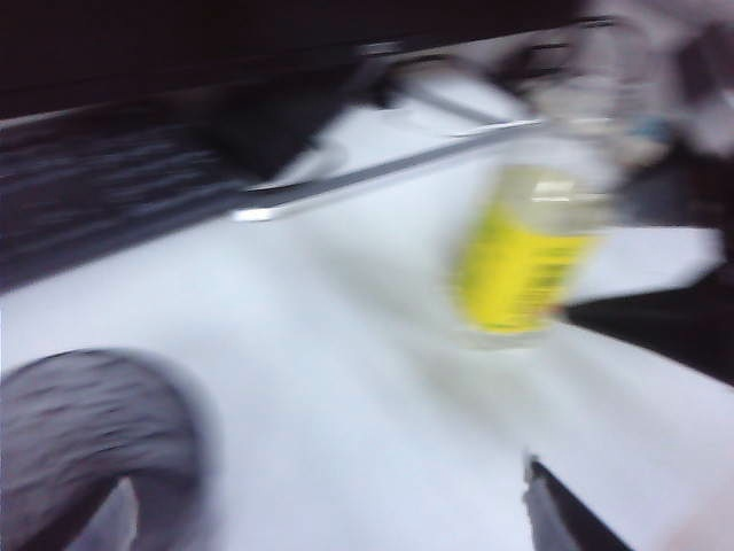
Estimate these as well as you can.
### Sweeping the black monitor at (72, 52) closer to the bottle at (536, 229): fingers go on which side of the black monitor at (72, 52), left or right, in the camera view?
left

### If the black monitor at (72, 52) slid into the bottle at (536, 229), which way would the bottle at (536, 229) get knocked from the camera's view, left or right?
right

